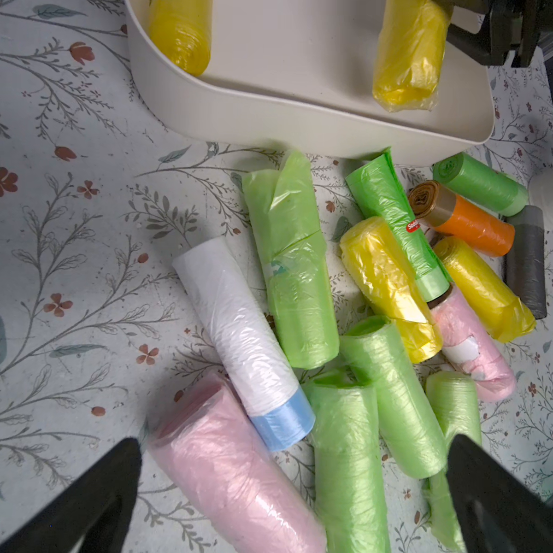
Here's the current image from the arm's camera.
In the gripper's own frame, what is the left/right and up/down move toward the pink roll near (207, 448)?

Left: 51 millimetres / down: 84 millimetres.

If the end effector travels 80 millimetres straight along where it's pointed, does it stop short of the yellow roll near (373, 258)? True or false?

True.

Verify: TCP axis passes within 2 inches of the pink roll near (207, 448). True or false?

False.

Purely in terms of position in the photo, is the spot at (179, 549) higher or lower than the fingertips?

Lower.

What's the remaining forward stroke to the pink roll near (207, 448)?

61 millimetres.

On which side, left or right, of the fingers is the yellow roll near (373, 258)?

Right.

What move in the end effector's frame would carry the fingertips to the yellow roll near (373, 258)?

Right: 73 millimetres / down: 23 millimetres / forward: 191 millimetres.

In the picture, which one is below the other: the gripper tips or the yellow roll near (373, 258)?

The gripper tips.

